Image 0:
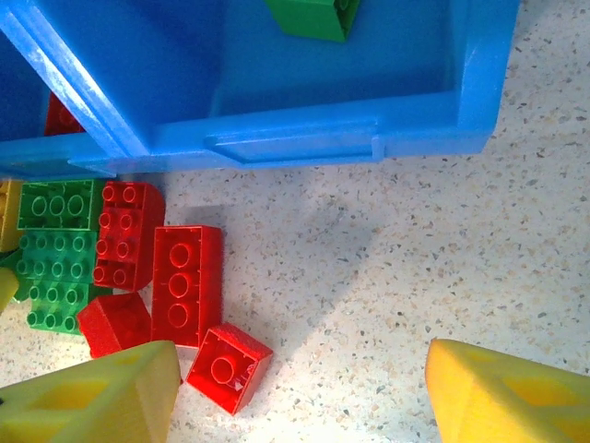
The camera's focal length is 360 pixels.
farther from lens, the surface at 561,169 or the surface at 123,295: surface at 123,295
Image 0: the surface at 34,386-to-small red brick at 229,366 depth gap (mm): 114
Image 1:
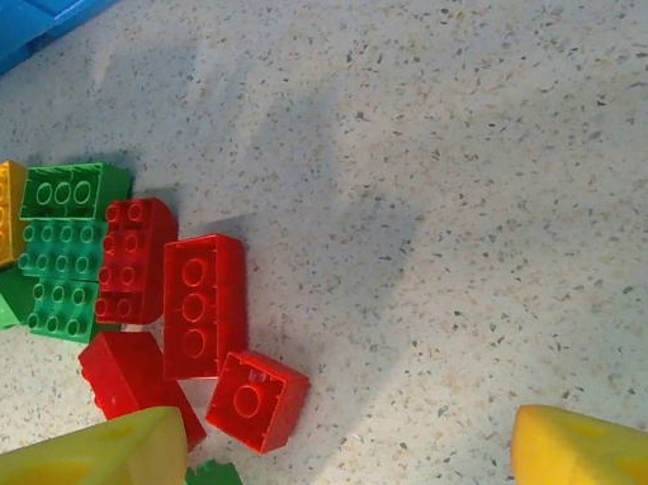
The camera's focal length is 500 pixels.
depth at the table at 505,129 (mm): 199
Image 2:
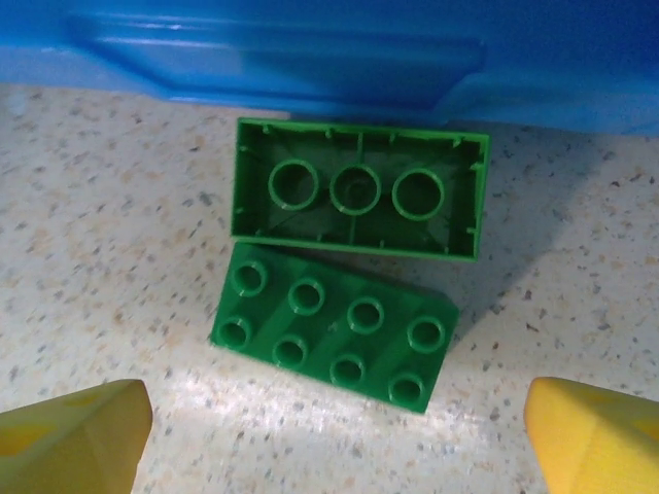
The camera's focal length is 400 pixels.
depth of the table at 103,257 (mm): 135
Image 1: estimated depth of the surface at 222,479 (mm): 216
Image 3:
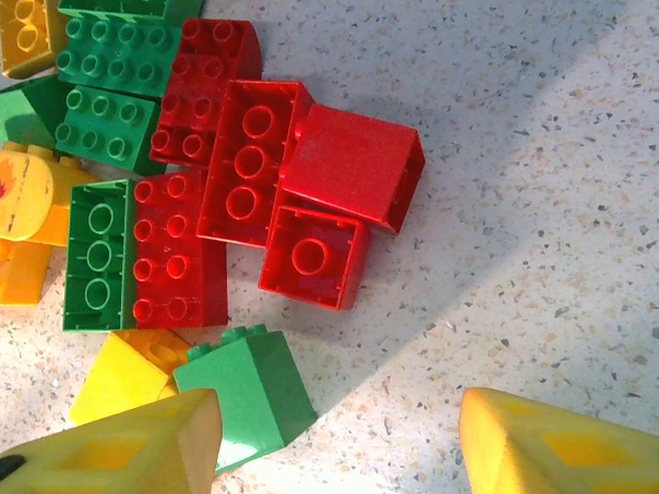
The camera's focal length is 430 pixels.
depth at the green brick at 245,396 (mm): 141
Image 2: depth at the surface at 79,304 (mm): 138
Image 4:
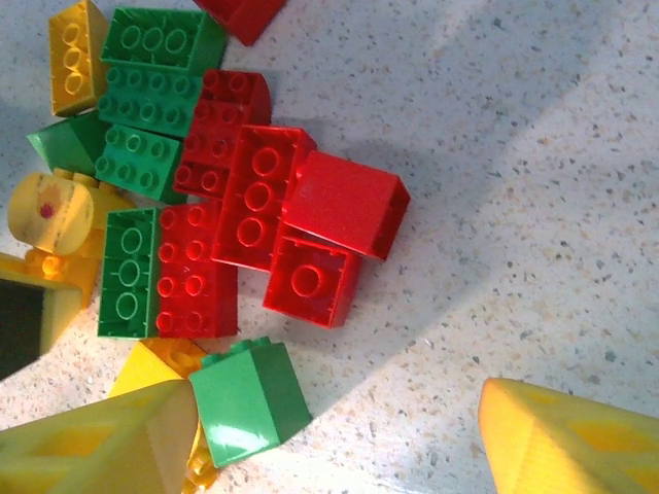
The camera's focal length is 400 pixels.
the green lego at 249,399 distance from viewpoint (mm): 156
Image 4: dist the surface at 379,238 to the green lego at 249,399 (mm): 81
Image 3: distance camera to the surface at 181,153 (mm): 178
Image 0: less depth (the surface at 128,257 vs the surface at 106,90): surface at 106,90
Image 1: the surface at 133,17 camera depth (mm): 313
